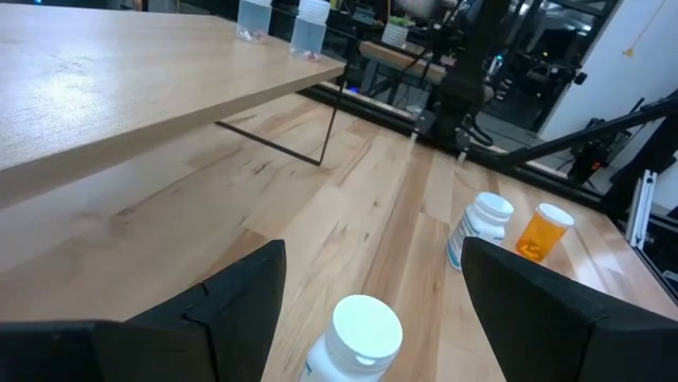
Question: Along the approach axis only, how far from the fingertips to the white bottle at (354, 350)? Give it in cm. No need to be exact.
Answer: Roughly 3 cm ahead of the tips.

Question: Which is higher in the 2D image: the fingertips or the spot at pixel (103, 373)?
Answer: The fingertips are higher in the 2D image.

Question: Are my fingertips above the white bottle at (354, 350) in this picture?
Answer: Yes.

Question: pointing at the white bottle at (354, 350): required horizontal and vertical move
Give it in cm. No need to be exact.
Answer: Shift it 0 cm left and 7 cm down.

